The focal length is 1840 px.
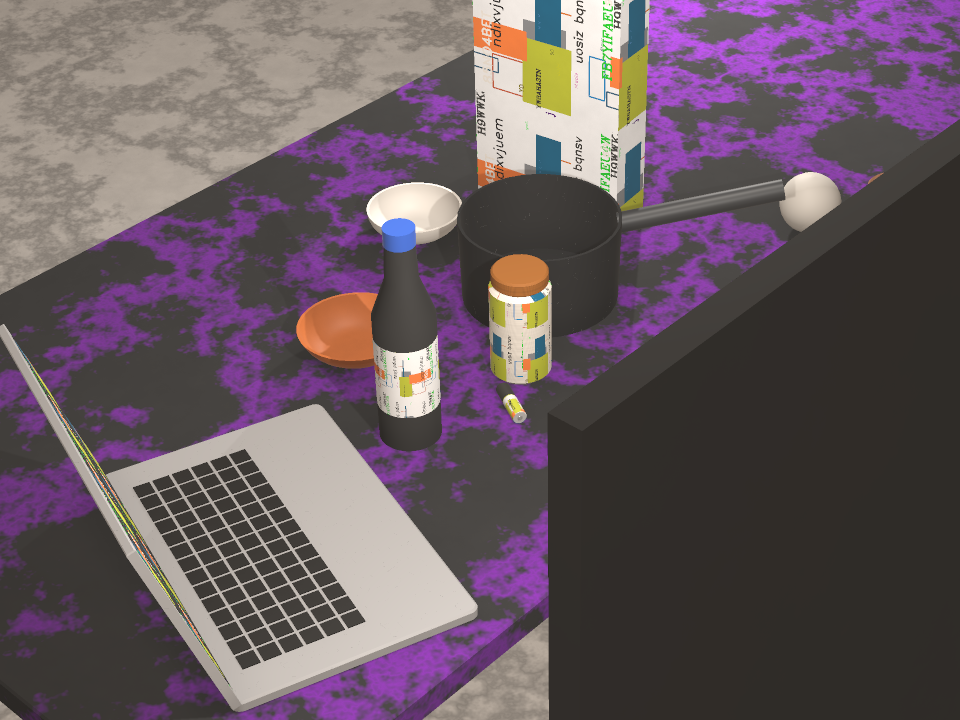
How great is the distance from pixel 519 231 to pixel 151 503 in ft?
1.78

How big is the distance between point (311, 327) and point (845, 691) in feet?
2.76

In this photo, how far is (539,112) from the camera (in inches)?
78.94

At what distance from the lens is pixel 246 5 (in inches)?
162.92

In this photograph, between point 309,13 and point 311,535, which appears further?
point 309,13

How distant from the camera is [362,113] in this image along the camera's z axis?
7.455 ft

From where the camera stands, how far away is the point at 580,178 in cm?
201.9

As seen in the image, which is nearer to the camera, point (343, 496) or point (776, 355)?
point (776, 355)

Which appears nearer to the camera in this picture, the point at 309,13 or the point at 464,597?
the point at 464,597

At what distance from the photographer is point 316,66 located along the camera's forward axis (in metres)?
3.89

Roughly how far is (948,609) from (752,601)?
312 millimetres

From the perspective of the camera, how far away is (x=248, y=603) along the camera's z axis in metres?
1.56

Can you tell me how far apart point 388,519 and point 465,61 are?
0.91 meters

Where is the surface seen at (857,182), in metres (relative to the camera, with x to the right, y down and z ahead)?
(0.433, -0.204, 2.111)

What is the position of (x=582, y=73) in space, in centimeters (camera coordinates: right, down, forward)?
(10.8, -30.2, 194.1)

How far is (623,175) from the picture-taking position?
2.00 meters

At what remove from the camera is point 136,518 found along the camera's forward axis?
165.2 centimetres
